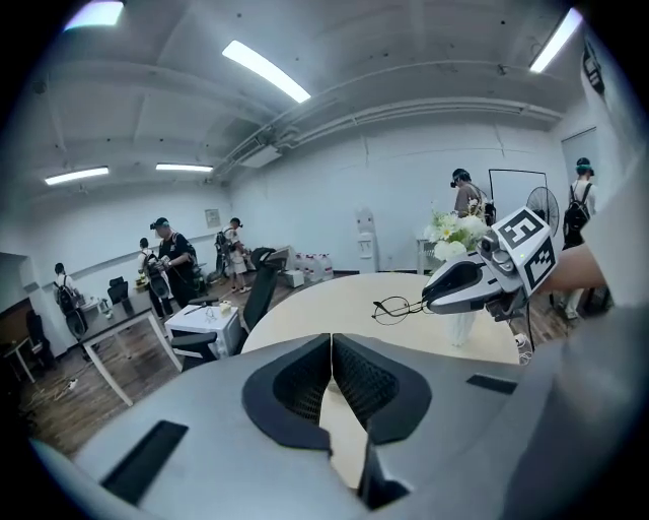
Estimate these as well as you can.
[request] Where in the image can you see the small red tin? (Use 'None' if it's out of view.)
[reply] None
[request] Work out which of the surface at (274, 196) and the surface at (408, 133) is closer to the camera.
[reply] the surface at (408, 133)
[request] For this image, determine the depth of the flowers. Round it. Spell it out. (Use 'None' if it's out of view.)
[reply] twenty-five centimetres
